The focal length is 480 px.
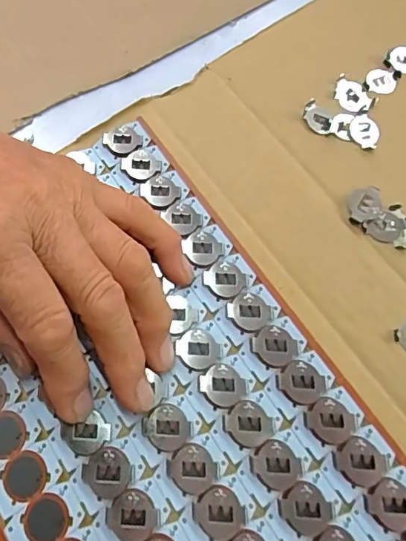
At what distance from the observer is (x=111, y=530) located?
21.8 cm

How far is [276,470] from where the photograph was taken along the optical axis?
232 millimetres

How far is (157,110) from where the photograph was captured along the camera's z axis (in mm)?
263

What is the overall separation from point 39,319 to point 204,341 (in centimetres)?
8.3

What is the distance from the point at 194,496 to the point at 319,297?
10.3 centimetres

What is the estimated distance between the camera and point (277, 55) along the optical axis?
0.28m

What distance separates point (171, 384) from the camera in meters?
0.23

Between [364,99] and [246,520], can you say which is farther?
[364,99]

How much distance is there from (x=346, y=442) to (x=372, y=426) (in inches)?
0.61

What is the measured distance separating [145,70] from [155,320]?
0.487 feet

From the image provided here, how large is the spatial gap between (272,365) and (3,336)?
119 millimetres

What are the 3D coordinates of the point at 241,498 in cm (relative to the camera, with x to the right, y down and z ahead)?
(1.1, 8.8, 23.0)

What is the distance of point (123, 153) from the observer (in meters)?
0.25

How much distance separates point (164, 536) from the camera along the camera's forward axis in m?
0.22

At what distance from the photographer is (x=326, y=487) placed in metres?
0.24

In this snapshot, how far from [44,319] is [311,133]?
7.10 inches

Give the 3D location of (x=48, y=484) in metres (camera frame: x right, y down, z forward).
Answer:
(-0.067, 0.085, 0.217)

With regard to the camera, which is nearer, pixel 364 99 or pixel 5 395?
pixel 5 395

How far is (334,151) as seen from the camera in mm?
277

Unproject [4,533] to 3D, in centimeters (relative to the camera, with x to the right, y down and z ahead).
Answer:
(-8.3, 10.1, 21.1)
